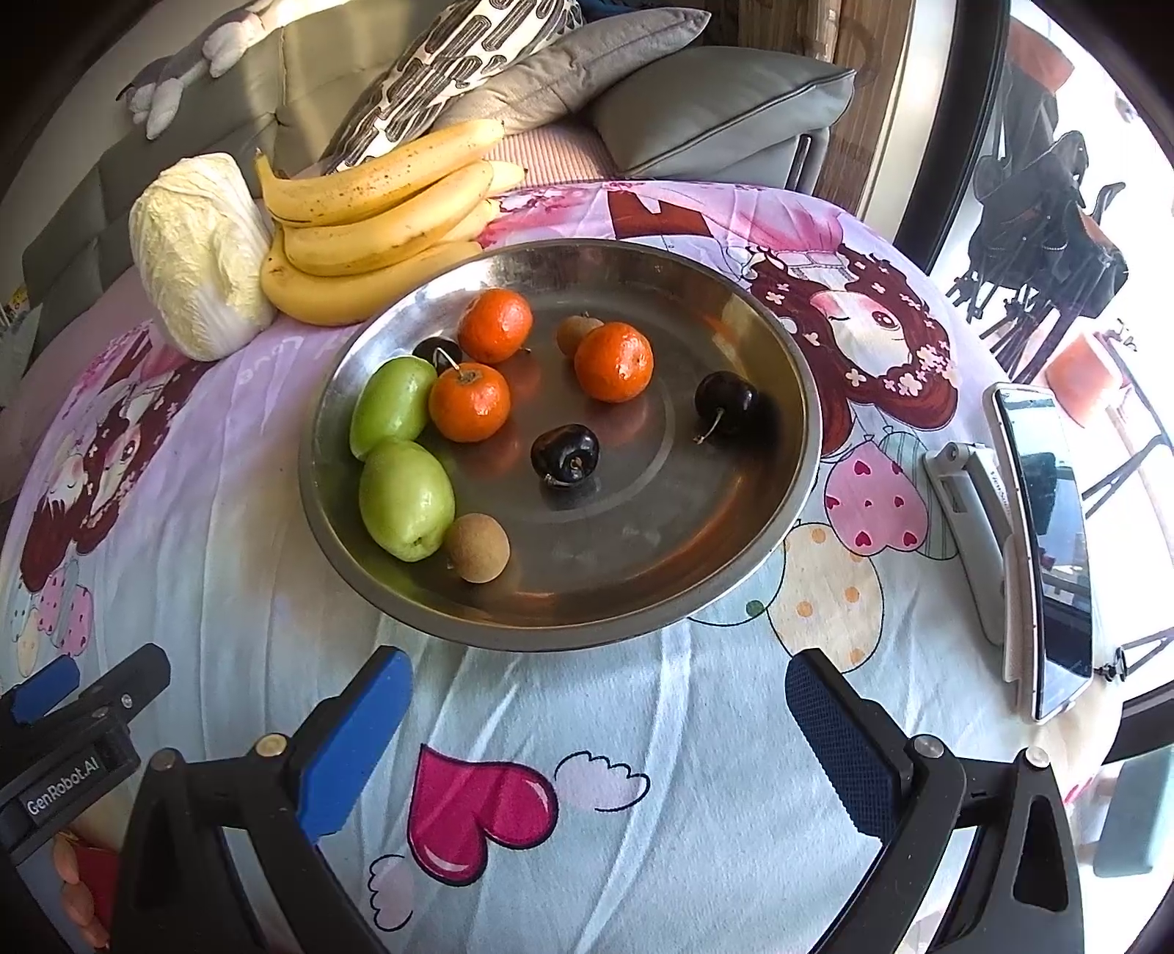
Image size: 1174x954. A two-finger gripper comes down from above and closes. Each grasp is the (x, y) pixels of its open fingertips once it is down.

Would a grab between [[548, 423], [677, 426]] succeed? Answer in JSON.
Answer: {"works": false, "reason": "misses"}

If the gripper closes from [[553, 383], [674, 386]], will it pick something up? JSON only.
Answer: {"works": true}

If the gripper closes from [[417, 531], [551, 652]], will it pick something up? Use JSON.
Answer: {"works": false, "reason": "too_narrow"}

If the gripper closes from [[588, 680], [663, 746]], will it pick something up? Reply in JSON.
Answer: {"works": false, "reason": "finger_hits_object"}

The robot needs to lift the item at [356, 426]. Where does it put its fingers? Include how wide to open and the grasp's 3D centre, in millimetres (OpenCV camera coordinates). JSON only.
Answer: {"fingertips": [[367, 628], [485, 489]], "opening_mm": 72, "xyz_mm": [-64, 15, 163]}

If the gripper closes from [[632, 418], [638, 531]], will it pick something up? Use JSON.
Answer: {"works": false, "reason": "misses"}

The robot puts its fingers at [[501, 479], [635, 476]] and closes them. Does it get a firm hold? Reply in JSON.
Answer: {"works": true}

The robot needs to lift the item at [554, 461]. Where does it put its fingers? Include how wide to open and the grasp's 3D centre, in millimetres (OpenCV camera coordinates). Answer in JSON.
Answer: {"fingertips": [[557, 531], [566, 418]], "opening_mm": 57, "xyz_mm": [-14, -20, 184]}

